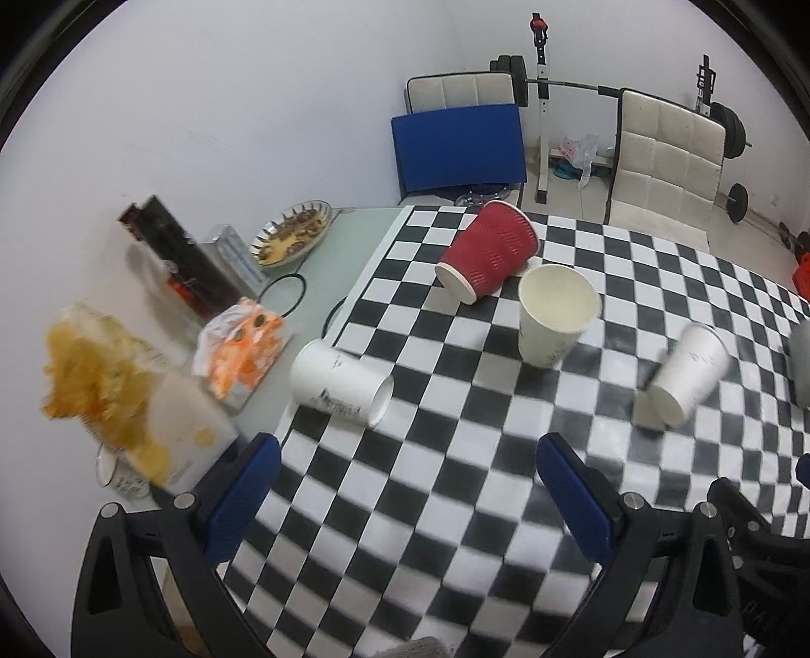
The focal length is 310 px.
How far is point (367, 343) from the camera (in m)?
0.376
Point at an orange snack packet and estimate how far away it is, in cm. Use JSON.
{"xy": [243, 344], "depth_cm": 36.0}
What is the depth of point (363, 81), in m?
0.681
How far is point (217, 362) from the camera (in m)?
0.351
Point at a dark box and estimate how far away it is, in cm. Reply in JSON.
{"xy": [177, 252], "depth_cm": 31.2}
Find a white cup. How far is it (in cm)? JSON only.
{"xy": [341, 381], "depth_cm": 28.6}
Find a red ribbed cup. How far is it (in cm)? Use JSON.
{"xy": [488, 250], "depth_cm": 32.4}
